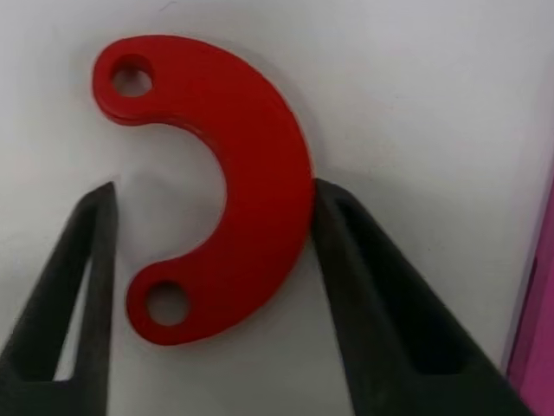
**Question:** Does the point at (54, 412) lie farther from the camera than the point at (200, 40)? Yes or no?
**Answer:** No.

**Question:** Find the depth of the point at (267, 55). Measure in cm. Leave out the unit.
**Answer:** 13.5

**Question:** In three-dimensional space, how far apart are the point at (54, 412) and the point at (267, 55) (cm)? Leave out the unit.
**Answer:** 9.5

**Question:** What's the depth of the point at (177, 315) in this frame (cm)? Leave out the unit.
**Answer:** 12.2

